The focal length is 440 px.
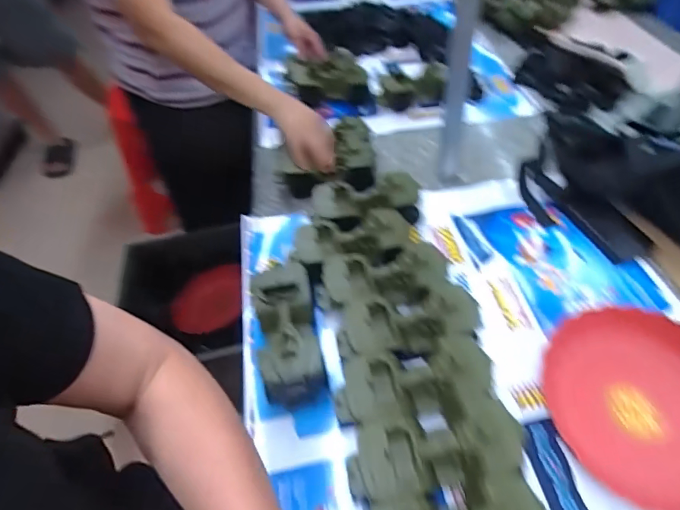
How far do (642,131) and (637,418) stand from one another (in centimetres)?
50.1

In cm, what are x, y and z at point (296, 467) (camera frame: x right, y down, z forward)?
(-4.8, 24.6, 53.5)

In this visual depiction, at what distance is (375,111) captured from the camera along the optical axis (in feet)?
3.237

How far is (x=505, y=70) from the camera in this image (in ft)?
3.397

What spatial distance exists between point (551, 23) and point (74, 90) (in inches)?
69.04

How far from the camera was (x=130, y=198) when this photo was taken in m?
1.964

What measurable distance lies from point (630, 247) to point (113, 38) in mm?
1042

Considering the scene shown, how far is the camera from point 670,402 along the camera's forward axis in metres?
0.518

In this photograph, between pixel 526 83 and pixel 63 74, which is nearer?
pixel 526 83

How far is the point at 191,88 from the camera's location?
0.922 m

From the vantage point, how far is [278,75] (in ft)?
3.562

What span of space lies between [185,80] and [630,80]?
985mm

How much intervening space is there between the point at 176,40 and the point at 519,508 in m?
0.803

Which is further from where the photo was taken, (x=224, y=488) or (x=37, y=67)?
(x=37, y=67)

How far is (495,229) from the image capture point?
745mm

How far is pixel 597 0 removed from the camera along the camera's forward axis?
130.6cm

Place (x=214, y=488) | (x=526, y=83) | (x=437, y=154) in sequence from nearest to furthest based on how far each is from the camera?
(x=214, y=488) → (x=437, y=154) → (x=526, y=83)

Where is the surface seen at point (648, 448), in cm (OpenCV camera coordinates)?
(36.8, 22.9, 51.4)

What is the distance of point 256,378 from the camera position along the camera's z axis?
24.16 inches

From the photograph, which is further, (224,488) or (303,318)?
(303,318)

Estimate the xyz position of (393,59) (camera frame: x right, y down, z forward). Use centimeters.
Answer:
(13.9, -50.5, 110.9)

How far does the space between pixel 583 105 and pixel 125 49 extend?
1.023 metres

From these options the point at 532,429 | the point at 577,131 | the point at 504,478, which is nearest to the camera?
the point at 504,478
